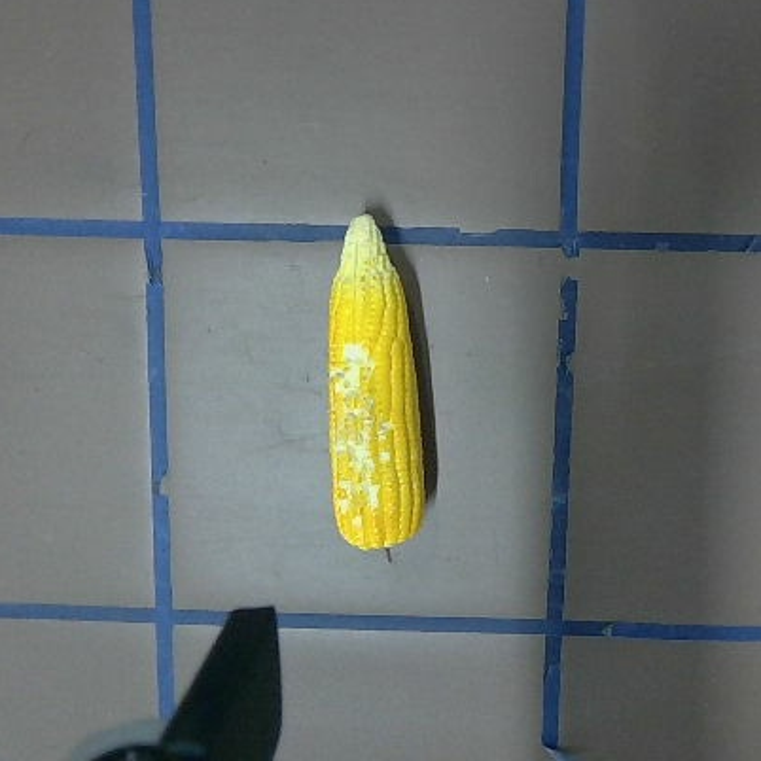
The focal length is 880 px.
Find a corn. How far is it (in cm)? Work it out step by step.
Location: (371, 358)
Endpoints: (365, 214), (380, 547)
Span in pixels = sqrt((380 - 365)^2 + (547 - 214)^2) = 333 px
Actual span ≈ 18.3 cm
Distance = focal length * actual span / span in pixels = 880 * 18.3 / 333 = 48.4 cm
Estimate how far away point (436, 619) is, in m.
0.539
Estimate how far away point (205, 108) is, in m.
0.490
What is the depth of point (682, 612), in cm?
53.6
